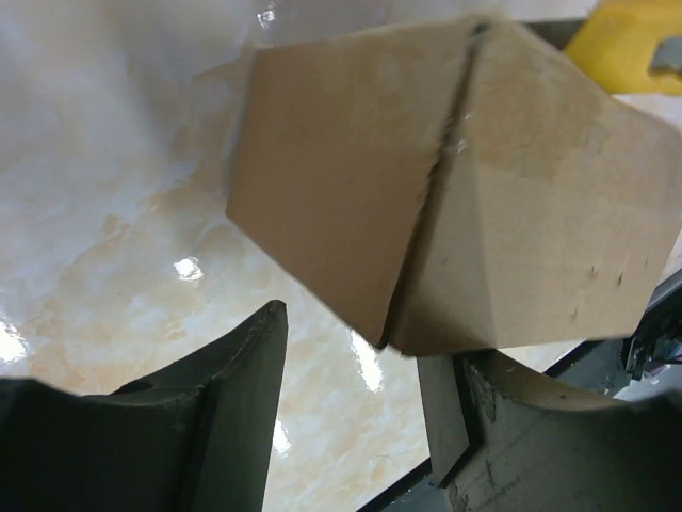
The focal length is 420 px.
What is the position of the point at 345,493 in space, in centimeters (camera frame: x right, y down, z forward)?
(-0.1, 16.6, 28.9)

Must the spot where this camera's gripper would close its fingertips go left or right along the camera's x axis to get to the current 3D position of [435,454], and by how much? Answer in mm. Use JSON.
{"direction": "right", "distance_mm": 23}

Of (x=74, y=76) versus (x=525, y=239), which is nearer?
(x=525, y=239)

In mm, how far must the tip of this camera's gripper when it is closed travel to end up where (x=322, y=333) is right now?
69

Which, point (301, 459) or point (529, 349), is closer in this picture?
point (301, 459)

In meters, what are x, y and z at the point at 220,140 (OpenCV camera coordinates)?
(-0.045, -0.042, 0.149)

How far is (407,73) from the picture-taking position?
0.075 m

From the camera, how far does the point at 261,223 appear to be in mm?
128

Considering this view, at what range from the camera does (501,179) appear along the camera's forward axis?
76mm

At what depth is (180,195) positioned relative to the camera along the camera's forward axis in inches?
5.91

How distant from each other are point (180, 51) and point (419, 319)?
4.53 inches

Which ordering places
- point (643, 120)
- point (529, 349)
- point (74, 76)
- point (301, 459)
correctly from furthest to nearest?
point (529, 349)
point (301, 459)
point (74, 76)
point (643, 120)

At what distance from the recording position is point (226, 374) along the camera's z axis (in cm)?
8.2

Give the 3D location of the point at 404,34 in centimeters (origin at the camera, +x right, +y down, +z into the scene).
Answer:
(1.1, -4.1, 7.7)

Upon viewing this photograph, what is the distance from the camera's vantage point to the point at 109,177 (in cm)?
13.6

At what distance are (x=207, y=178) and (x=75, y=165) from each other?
0.041 m

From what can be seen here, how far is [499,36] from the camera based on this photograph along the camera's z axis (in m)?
0.066

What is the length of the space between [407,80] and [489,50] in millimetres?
15

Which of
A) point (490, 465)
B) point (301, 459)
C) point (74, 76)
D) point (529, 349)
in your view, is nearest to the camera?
point (490, 465)

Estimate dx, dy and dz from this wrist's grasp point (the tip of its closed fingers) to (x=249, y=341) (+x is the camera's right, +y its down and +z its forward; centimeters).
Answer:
(-2.5, 0.2, -4.7)

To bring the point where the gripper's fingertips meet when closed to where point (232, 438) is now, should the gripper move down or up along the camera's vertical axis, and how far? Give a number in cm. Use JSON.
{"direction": "down", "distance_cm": 1.8}

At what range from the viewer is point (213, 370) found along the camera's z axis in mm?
84

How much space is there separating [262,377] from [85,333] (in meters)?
0.087

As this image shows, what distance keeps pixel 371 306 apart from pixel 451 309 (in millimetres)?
16

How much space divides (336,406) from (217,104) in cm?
17.7

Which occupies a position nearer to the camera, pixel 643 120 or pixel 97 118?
pixel 643 120

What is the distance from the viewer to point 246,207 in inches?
5.52
